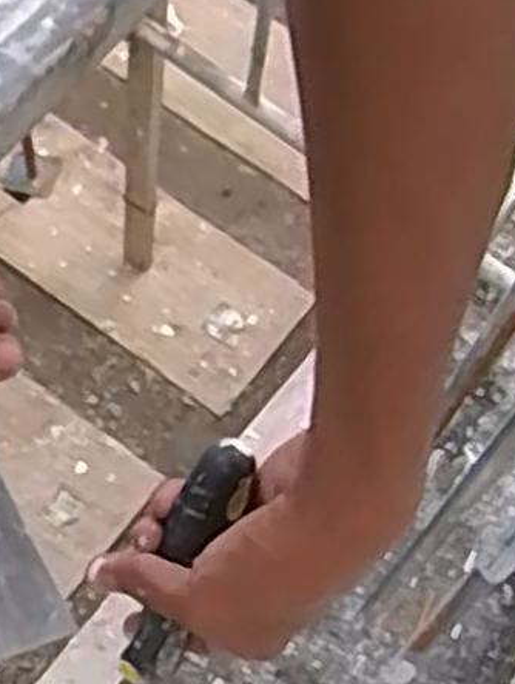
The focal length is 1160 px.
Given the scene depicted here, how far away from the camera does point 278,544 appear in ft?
1.29

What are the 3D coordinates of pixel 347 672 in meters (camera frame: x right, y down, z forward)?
(0.165, 0.603, 2.081)

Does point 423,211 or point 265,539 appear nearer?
point 423,211

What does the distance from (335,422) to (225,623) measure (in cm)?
9.0

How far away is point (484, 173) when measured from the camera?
29.3 centimetres

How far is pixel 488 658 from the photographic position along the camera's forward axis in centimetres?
211.9

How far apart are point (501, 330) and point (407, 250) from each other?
1366mm

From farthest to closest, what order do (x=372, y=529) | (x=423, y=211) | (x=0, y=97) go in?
(x=0, y=97) > (x=372, y=529) > (x=423, y=211)

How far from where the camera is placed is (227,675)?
2.08 meters

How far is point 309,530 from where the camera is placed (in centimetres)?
38.9

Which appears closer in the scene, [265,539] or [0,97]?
[265,539]

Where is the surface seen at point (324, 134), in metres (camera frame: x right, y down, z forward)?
(0.018, -0.054, 0.310)

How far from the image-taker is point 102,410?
115.46 inches

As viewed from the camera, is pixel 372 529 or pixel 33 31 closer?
pixel 372 529

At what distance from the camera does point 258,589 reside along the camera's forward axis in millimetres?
397

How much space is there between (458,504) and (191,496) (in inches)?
49.84

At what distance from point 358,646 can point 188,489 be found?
1.75 metres

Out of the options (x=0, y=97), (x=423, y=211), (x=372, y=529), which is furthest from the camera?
(x=0, y=97)

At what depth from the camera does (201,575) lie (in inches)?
15.94

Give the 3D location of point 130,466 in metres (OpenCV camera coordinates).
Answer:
(-0.317, 0.310, 2.873)

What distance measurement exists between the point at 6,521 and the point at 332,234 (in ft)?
0.66

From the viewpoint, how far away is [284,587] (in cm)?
39.4
